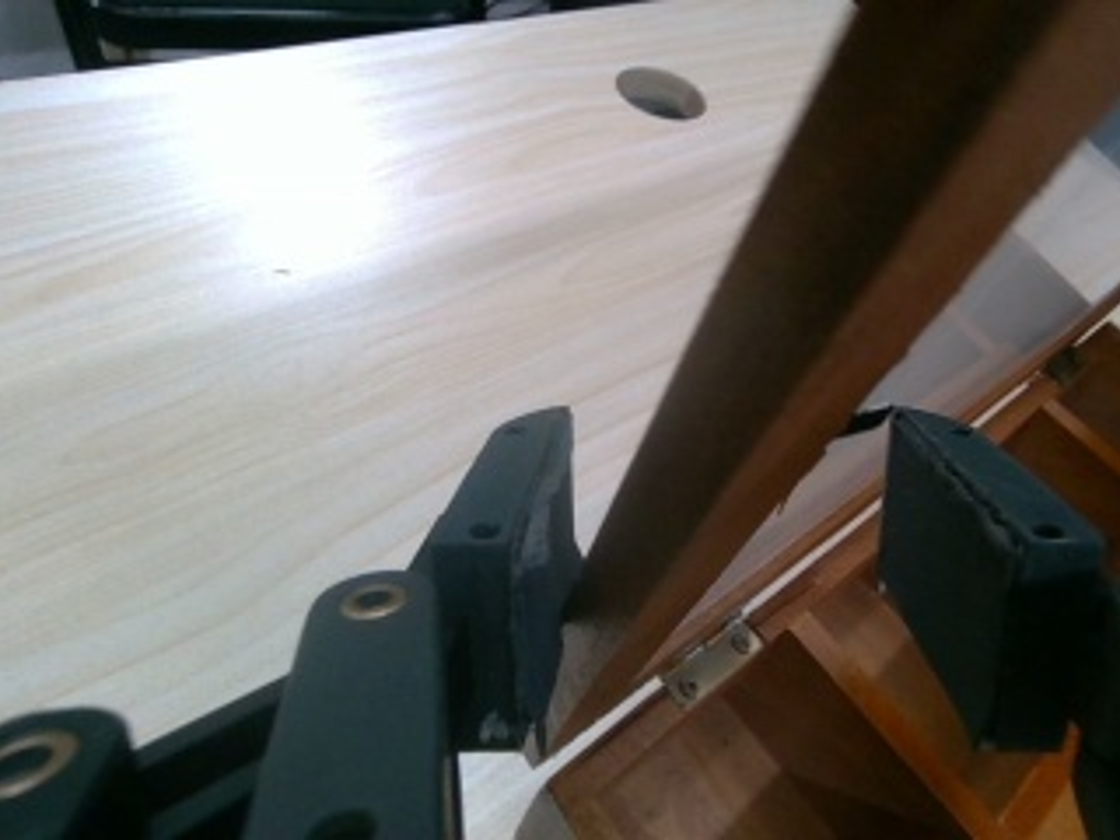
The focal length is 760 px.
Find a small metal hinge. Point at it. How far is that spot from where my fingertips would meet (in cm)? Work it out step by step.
Where the fingertips would meet: at (719, 470), depth ≈ 11.4 cm
Small metal hinge: at (722, 656), depth ≈ 16.2 cm
Forward = object depth − fingertip depth = 16.2 − 11.4 = 4.8 cm
Right of the fingertips ≈ 0.5 cm
Down from the fingertips ≈ 4.3 cm
Total distance = √(forward² + right² + down²) = √(4.8² + 0.5² + 4.3²) = 6.5 cm
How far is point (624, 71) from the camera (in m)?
0.408
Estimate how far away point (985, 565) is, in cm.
7.3
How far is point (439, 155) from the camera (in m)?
0.323
